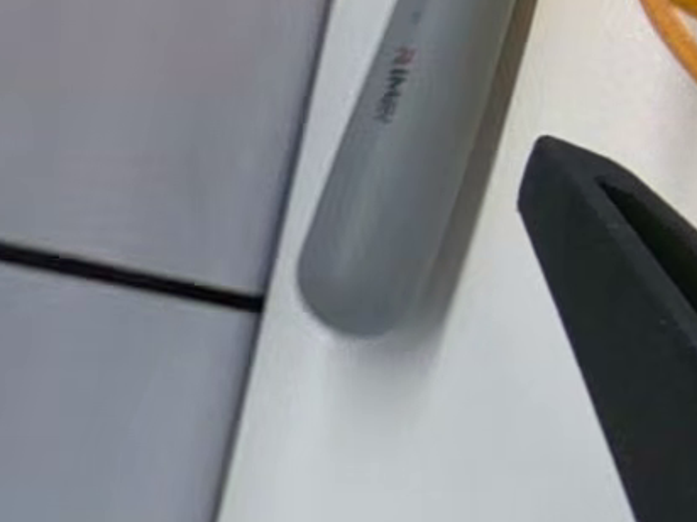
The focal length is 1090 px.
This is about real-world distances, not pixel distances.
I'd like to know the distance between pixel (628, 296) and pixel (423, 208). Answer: 10.1 cm
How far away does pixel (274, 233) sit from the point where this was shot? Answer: 23.9 cm
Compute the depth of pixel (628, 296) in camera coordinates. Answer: 11.2 cm
